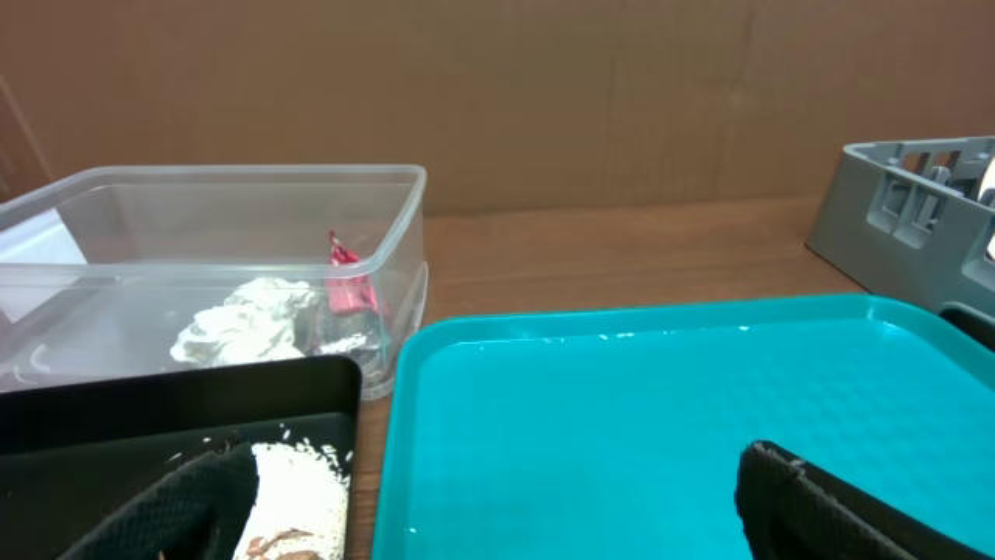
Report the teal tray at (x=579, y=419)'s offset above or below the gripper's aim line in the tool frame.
15.0cm down
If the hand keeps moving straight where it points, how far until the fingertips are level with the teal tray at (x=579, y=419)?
roughly 18.2cm
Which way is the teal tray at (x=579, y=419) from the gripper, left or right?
right
